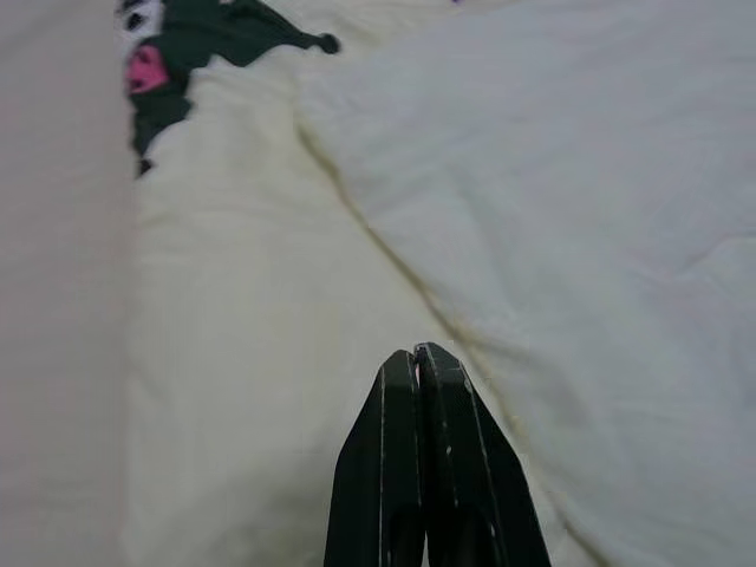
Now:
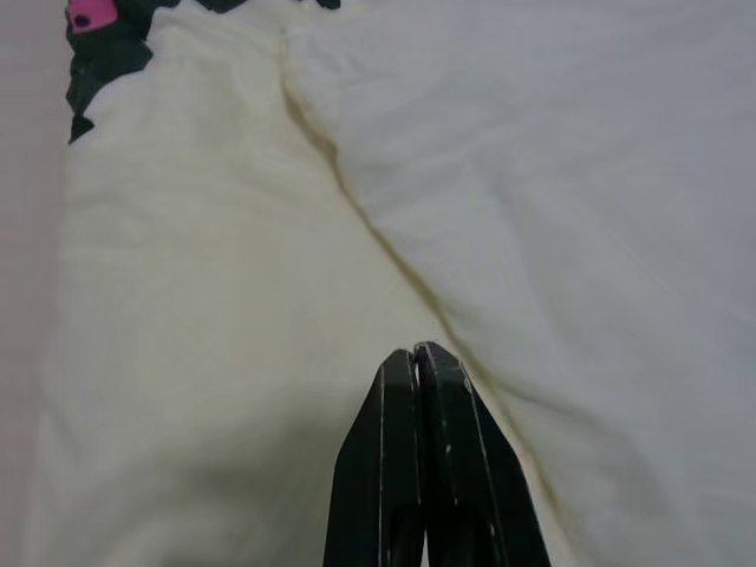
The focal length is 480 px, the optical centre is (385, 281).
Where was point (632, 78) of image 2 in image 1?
[573, 94]
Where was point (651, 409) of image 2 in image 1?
[582, 351]
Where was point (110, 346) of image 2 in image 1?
[177, 325]
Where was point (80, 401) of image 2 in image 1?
[159, 363]
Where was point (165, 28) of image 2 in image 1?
[203, 84]
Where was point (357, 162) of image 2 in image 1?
[354, 178]
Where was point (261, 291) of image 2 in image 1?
[284, 280]
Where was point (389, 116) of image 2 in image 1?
[377, 140]
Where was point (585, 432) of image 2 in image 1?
[533, 372]
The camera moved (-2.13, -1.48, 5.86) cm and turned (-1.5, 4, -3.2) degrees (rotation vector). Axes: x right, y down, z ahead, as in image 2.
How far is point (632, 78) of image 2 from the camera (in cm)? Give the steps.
In image 1: (573, 94)
Lens distortion: small
With the camera's turn undone = (573, 94) rotated by (1.5, -4, 3.2) degrees = (547, 94)
Shift in x = 547 - 632 = -85 px
Pixels from centre = 547 - 385 = 162 px
Depth = (focal length × move right - pixels from centre × move ahead) / shift = (480 × (-2.13) - 162 × 5.86) / (-85) = (-1022.4 - 949.32) / (-85) = -1971.72 / (-85) = 23.2 cm
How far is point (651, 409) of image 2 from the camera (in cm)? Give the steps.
In image 1: (582, 351)
Lens distortion: small
With the camera's turn undone = (582, 351) rotated by (1.5, -4, 3.2) degrees = (540, 346)
Shift in x = 540 - 651 = -111 px
Pixels from centre = 540 - 385 = 155 px
Depth = (focal length × move right - pixels from centre × move ahead) / shift = (480 × (-2.13) - 155 × 5.86) / (-111) = (-1022.4 - 908.3) / (-111) = -1930.7 / (-111) = 17.4 cm
